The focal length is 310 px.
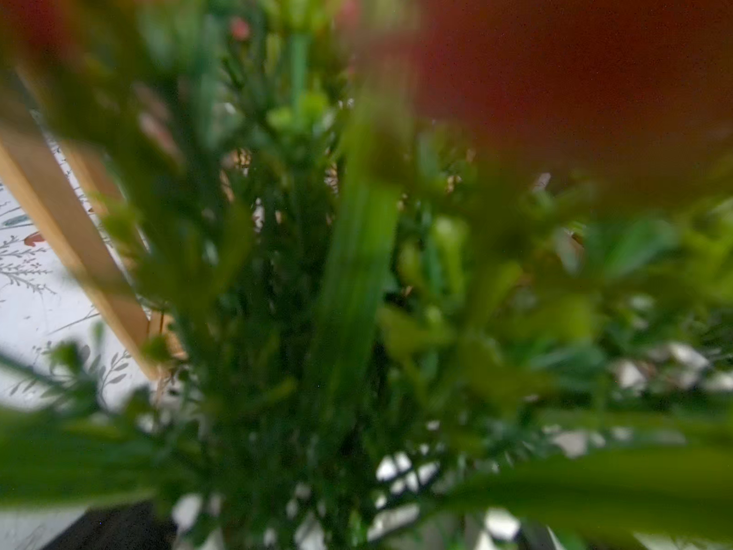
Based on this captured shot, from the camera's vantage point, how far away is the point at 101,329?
0.152 metres

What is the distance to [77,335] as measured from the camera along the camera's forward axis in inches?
6.20

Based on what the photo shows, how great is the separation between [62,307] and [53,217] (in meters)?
0.124

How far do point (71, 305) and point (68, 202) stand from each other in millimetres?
119

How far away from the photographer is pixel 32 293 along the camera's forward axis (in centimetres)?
17.0

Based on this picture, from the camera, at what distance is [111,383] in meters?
0.145

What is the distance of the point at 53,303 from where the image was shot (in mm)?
167

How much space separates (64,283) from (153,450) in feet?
0.621

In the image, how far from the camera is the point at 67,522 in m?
0.110

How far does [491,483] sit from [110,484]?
72 millimetres

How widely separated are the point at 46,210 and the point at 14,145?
0.056ft

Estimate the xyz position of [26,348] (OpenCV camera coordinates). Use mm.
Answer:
(-182, 37, 148)

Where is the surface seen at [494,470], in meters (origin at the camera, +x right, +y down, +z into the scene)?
(0.025, 0.037, 0.064)

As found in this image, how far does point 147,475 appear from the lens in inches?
2.32

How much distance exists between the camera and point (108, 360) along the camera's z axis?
152 millimetres

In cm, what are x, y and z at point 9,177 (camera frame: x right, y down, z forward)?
(-9.4, -2.4, 7.3)

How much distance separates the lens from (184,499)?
0.226ft
